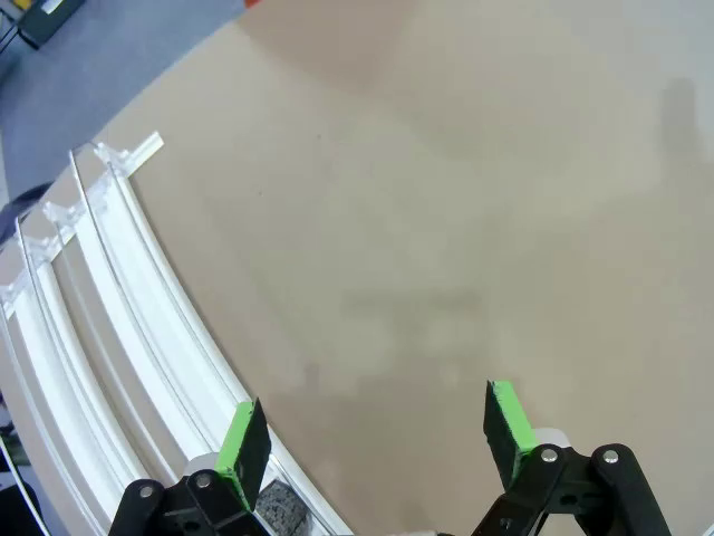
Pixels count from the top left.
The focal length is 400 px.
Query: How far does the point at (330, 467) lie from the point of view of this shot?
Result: 9.3 in
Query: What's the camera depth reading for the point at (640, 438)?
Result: 8.4 in
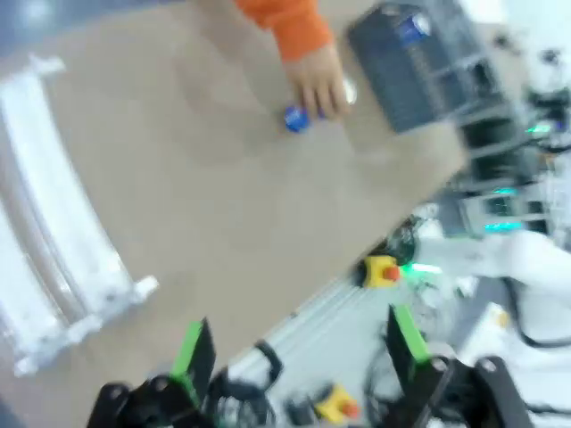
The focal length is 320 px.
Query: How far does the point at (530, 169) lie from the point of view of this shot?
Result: 77.9 in
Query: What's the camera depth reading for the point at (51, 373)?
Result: 12.4 in
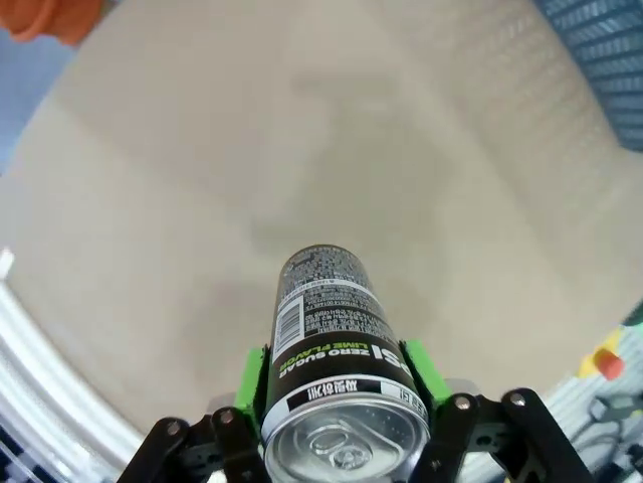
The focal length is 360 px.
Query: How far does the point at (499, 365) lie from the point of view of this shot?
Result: 13.1 in
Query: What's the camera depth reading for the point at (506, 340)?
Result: 12.8 in
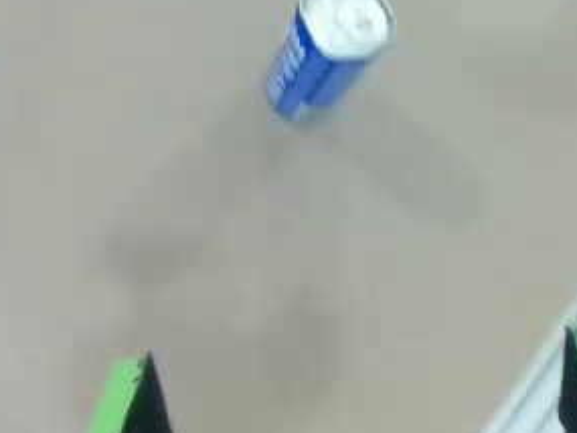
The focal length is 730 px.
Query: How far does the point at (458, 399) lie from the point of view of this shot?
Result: 19.1 in
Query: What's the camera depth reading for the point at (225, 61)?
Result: 19.2 in
